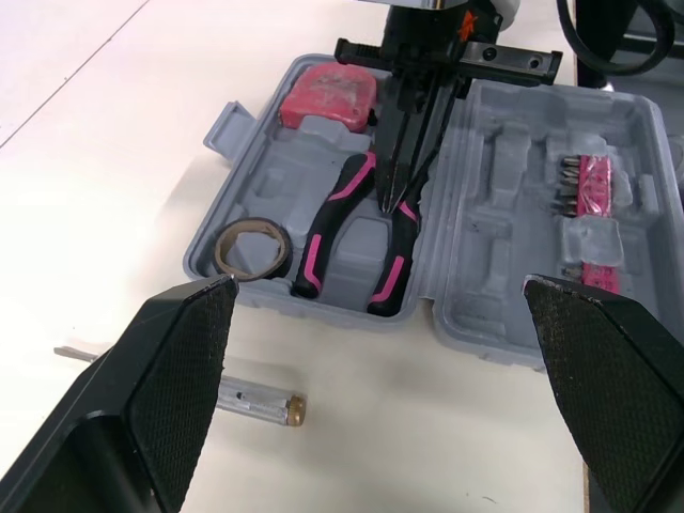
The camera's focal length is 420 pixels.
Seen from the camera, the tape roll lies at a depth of 232 mm.
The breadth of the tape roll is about 40 mm.
